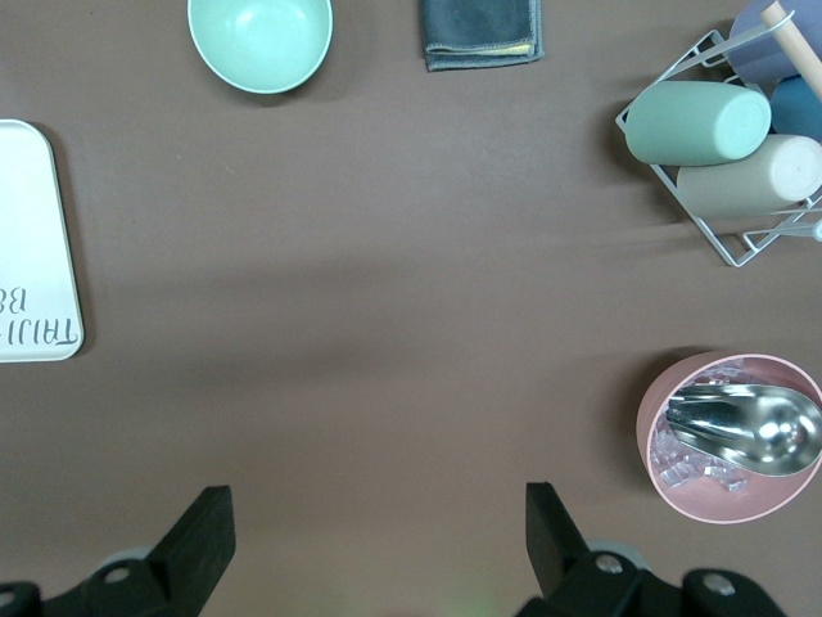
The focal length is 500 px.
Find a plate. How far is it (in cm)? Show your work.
Pixel: (41, 321)
Edge pixels: (41, 134), (41, 360)
Span in the image = 360 − 134 = 226 px
True span ≈ 25.7 cm
Depth = focal length × true span ÷ span in the image = 500 × 25.7 ÷ 226 = 56.9 cm
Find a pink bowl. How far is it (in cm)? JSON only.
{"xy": [703, 500], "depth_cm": 57.1}
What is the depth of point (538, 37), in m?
0.52
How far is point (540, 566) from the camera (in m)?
0.13
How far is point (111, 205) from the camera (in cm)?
55.2
